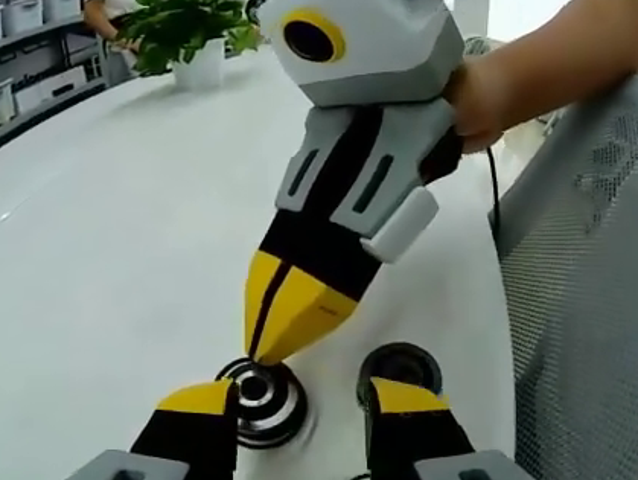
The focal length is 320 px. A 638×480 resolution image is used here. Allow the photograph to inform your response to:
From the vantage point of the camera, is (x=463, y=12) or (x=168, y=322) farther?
(x=463, y=12)

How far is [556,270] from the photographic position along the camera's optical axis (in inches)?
7.37

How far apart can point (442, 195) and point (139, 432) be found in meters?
0.314

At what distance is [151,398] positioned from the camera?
14.5 centimetres

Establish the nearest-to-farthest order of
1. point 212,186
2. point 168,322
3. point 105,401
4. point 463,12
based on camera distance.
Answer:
1. point 105,401
2. point 168,322
3. point 212,186
4. point 463,12

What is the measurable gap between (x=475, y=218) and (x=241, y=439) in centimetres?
26.0

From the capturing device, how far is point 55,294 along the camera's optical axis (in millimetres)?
196

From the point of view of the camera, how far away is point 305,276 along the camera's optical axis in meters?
0.124

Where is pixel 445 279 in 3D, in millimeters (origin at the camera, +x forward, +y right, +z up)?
(217, 90, -28)

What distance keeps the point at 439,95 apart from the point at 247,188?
0.231 meters

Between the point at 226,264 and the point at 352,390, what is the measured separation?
12.8 cm

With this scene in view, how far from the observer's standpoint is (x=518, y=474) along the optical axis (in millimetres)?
47

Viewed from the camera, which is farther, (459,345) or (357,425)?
(459,345)

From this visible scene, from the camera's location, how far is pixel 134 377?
154mm

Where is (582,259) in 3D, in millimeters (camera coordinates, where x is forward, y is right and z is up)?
(167, 181, -14)

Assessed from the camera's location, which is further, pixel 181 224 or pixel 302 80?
pixel 181 224

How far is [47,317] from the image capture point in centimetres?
17.8

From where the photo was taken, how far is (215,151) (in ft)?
1.271

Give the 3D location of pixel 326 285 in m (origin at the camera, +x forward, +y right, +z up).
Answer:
(0.120, 0.003, -0.017)

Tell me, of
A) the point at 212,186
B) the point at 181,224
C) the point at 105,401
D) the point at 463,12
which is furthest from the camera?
the point at 463,12

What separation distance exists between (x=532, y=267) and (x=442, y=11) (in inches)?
7.76

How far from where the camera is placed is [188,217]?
276mm

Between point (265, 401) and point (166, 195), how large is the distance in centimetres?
25.1
